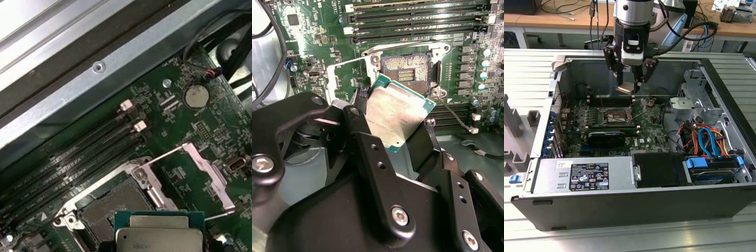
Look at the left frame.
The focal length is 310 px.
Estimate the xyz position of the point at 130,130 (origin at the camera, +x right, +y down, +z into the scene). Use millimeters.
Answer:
(4, 4, 263)

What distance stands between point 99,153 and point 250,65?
0.524 ft

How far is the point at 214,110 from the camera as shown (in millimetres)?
266

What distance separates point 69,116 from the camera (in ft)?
0.770

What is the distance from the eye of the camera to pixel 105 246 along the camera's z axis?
14.7cm

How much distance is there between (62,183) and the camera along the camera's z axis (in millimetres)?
270

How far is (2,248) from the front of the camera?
27.4cm

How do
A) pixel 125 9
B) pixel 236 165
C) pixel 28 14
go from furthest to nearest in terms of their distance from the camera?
pixel 28 14
pixel 236 165
pixel 125 9

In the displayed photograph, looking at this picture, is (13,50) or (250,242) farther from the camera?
(13,50)

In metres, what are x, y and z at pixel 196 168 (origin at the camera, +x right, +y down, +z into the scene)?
(0.061, 0.037, 0.267)

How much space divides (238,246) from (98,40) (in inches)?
9.04

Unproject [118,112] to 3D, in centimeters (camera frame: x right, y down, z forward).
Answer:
(-0.6, -1.1, 26.3)

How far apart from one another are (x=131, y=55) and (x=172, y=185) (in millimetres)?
173

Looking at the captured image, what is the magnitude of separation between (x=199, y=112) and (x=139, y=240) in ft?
0.476

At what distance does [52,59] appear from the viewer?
0.119 metres

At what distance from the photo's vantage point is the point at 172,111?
26.7 centimetres

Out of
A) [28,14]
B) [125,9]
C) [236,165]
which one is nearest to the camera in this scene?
[125,9]

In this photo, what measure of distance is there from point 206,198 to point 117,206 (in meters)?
0.077

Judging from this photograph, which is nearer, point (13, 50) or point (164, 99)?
point (164, 99)

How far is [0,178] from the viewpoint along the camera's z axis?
273 mm

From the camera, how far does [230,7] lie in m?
0.229

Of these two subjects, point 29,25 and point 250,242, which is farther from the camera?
point 29,25

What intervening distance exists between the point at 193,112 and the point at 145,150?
5.3 cm
